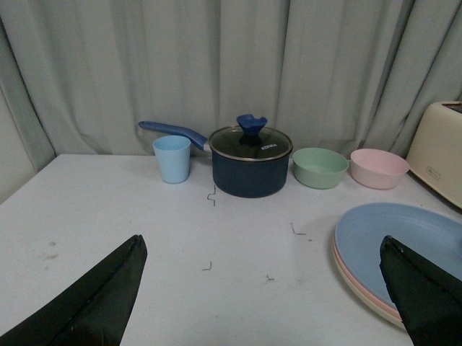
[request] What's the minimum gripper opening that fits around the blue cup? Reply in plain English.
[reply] Around 0.065 meters across.
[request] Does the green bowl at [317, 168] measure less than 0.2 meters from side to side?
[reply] Yes
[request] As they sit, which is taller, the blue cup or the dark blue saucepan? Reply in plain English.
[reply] It's the dark blue saucepan.
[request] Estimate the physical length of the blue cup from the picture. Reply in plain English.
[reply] About 0.103 meters, I think.
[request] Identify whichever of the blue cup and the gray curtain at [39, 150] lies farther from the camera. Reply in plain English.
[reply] The more distant is the gray curtain.
